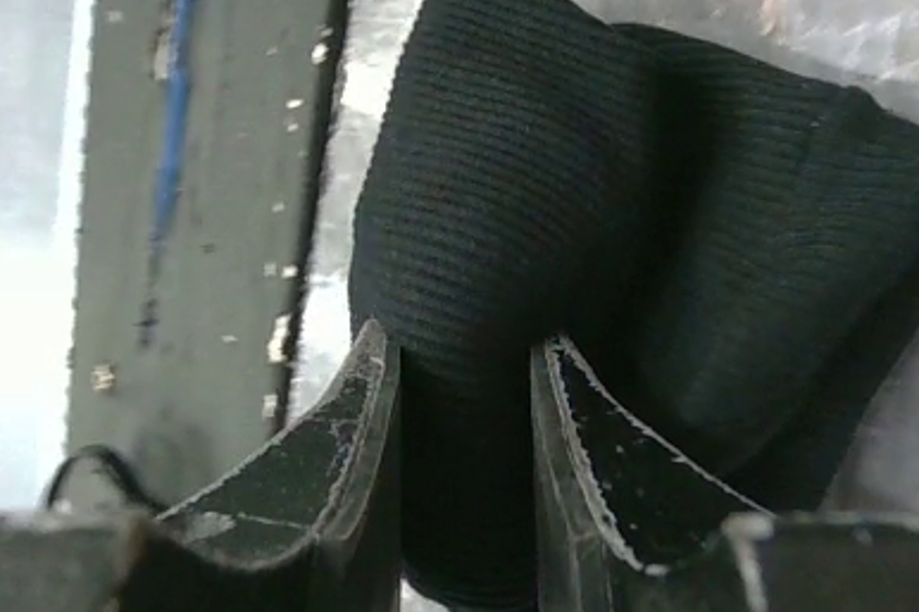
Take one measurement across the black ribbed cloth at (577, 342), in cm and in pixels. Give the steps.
Physical size ≈ 7.5 cm
Edge pixels: (353, 257), (849, 446)
Size in pixels = √((849 - 353)² + (446 - 257)²) = 531 px
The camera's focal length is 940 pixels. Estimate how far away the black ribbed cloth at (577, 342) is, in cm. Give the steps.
Distance from the camera = focal length · physical size / size in pixels = 940 · 7.5 / 531 = 13.3 cm
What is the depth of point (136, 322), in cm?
27.7
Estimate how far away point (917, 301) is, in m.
0.122
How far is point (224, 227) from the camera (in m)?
0.246
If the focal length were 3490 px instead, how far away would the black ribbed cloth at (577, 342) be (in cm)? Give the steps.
Distance from the camera = focal length · physical size / size in pixels = 3490 · 7.5 / 531 = 49.3 cm
